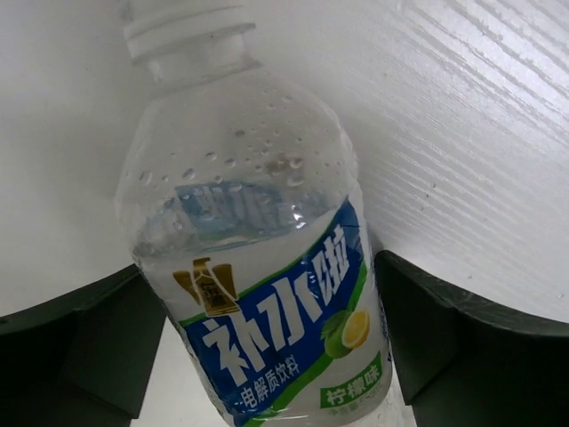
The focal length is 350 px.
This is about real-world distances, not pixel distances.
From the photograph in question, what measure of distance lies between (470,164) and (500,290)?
6.1 centimetres

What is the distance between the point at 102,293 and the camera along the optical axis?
96 millimetres

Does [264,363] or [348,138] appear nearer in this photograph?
[264,363]

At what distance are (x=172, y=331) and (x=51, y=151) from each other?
0.102 metres

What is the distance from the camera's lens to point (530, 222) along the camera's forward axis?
0.132 metres

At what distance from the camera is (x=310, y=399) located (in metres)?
0.104

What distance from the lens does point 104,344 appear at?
9.2cm

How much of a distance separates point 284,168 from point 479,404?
0.070m

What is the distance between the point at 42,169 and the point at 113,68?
58 mm

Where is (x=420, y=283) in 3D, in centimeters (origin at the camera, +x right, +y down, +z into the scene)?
(3.9, 1.9, 10.1)

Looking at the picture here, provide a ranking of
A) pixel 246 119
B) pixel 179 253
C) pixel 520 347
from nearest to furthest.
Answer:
pixel 520 347
pixel 179 253
pixel 246 119

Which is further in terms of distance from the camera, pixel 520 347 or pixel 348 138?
pixel 348 138

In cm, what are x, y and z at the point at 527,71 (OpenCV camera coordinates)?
(7.6, -4.6, 10.8)

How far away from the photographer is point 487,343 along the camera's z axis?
6.4 centimetres

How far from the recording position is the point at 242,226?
0.091 m

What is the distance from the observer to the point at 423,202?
13.3 centimetres

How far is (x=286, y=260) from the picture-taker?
9.1 cm

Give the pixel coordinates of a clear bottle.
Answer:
(249,213)
